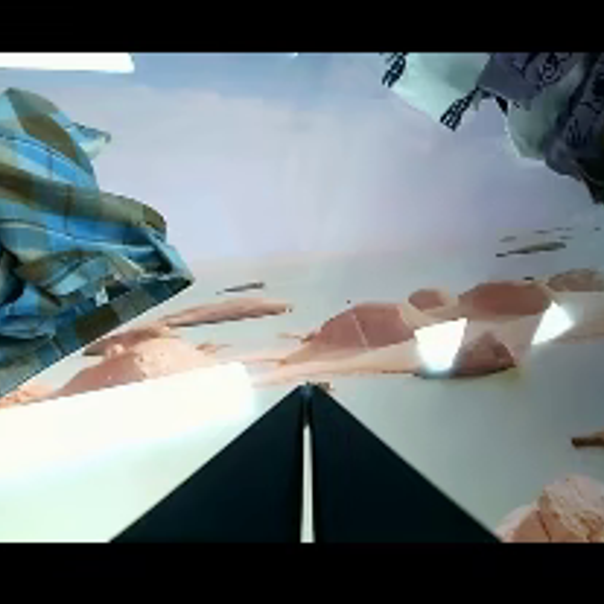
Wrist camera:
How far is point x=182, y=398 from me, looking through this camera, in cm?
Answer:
It's 68.3 centimetres away.
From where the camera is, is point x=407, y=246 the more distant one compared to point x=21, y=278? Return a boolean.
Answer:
true
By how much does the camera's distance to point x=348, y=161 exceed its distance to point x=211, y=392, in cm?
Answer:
Roughly 30.8 centimetres farther from the camera.
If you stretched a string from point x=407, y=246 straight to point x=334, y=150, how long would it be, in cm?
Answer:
That's roughly 18.0 centimetres.
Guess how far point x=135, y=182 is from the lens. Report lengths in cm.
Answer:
Roughly 82.8 centimetres.
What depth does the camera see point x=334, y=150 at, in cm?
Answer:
Its depth is about 101.1 centimetres.
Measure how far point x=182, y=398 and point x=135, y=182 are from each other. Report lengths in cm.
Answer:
They're about 28.9 centimetres apart.
